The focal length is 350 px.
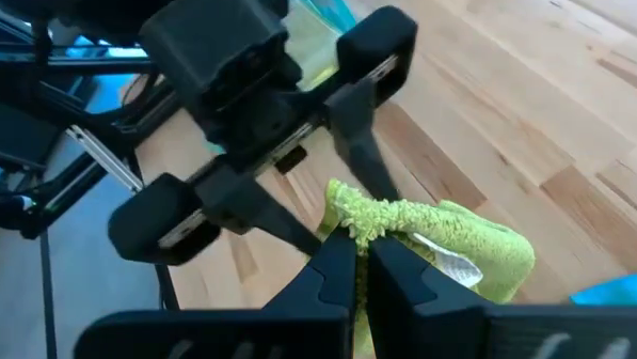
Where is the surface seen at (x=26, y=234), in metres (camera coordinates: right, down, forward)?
(-0.559, 0.105, 0.668)

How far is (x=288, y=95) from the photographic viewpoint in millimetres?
161

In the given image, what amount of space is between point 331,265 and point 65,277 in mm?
2317

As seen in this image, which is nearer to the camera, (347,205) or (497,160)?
(347,205)

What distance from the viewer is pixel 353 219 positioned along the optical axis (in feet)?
0.318

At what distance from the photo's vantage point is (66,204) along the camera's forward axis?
26.36 inches

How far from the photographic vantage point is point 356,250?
0.087m

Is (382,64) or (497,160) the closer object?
(382,64)

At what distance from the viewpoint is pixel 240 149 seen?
0.152m

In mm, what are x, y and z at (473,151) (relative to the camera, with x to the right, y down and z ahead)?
(171, -31, 377)

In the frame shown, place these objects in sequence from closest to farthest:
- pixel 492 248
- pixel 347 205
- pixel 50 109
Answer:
pixel 347 205 → pixel 492 248 → pixel 50 109

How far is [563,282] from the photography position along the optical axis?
0.304 metres

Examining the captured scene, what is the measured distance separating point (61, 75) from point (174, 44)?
502 mm

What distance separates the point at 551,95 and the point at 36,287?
99.01 inches

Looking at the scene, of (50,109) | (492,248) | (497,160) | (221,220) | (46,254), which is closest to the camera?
(492,248)

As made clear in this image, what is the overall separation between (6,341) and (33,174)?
1093 millimetres

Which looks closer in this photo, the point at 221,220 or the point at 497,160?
the point at 221,220

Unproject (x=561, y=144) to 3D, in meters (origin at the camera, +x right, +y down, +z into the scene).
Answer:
(0.245, -0.035, 0.341)

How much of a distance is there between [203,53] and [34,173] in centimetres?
300.6

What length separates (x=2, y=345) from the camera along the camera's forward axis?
190.3 centimetres

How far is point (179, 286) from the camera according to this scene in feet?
1.591

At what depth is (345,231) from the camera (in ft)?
0.319

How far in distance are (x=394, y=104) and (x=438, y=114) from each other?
0.058 meters
